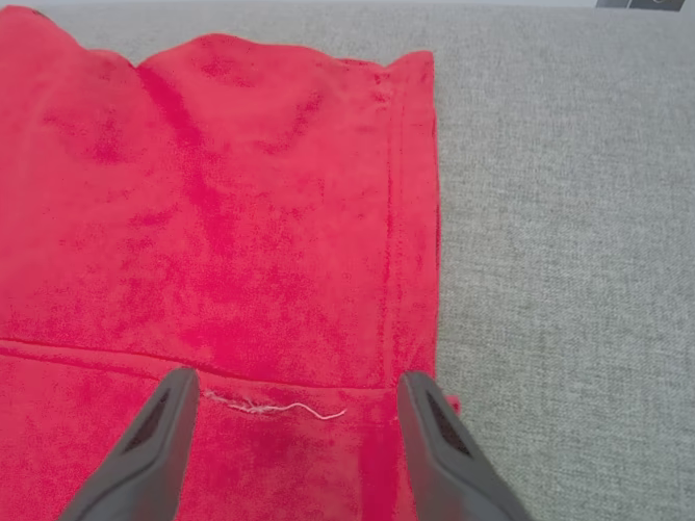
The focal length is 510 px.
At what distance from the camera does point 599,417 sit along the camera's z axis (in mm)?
153

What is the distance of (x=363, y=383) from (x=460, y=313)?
42mm

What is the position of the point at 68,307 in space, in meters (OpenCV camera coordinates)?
(-0.099, 0.016, 0.171)

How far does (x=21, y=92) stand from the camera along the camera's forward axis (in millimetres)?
235

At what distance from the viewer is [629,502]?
13.9cm

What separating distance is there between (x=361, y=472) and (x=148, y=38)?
10.15 inches

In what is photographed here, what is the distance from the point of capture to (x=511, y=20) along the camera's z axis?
11.20 inches

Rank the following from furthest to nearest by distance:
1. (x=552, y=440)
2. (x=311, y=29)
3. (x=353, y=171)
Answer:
(x=311, y=29), (x=353, y=171), (x=552, y=440)

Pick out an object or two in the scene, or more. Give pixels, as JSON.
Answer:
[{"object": "loose white thread", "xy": [261, 410]}]

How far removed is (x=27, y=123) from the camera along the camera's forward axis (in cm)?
22.4

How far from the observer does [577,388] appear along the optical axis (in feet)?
0.52

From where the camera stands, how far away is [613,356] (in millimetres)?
164

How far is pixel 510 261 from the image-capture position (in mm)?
185

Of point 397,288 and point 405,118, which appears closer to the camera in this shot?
point 397,288

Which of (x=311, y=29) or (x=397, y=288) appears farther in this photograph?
(x=311, y=29)

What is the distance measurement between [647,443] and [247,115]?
18.1 cm

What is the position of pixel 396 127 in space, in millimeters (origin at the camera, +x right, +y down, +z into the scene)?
(19, -54, 222)

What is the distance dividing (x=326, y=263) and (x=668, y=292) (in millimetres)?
112
